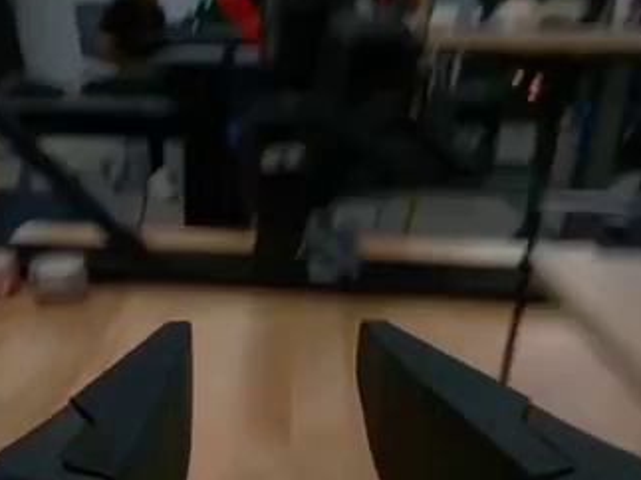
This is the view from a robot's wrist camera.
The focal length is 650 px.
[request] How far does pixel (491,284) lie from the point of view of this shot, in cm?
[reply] About 71.6 centimetres from the camera.
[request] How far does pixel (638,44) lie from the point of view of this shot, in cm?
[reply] About 230.8 centimetres from the camera.
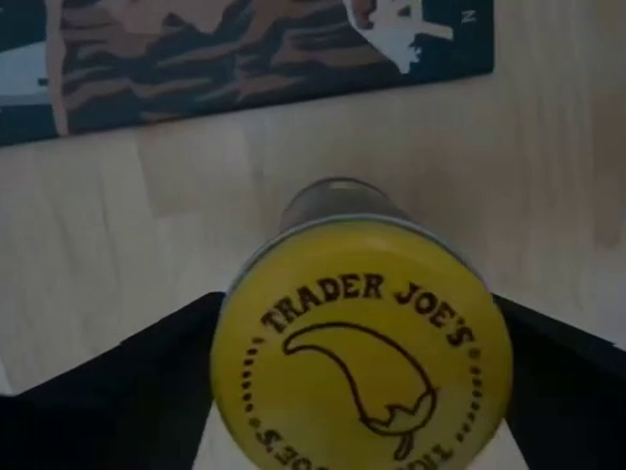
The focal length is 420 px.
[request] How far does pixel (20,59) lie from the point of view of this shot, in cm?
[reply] About 15.4 centimetres from the camera.
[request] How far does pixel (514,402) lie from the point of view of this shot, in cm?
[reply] About 8.4 centimetres from the camera.
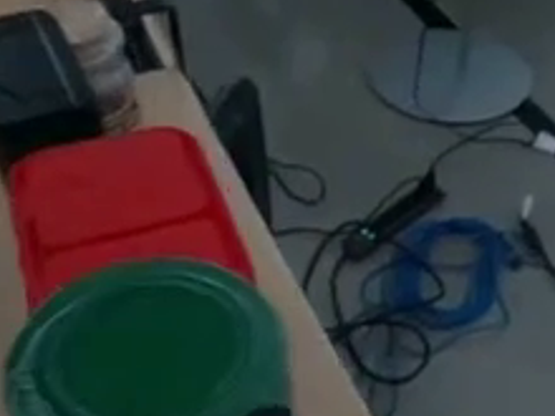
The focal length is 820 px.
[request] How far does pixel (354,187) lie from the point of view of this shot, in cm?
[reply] About 173.4 centimetres from the camera.
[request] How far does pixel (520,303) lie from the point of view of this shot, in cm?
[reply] About 147.7 centimetres from the camera.
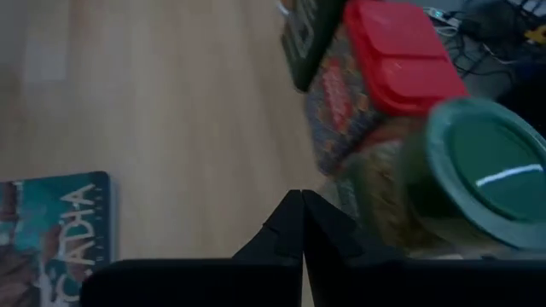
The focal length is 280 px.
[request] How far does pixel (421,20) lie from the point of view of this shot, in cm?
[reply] About 13.4 centimetres from the camera.
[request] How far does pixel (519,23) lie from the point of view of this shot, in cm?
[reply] About 174.4 centimetres from the camera.
